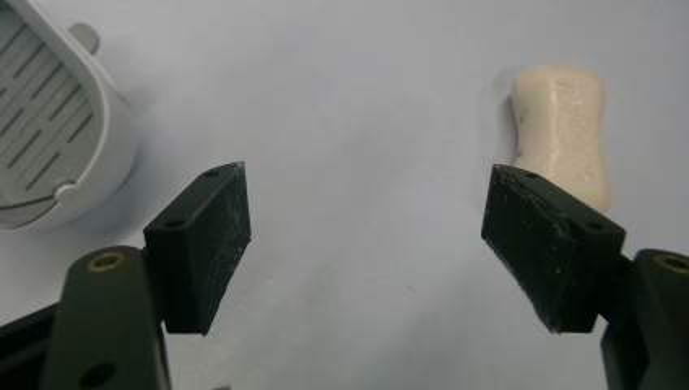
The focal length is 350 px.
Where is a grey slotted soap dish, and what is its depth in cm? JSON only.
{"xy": [67, 142], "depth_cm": 17.0}
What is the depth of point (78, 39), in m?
0.170
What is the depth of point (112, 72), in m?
0.220
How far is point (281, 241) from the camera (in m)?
0.193
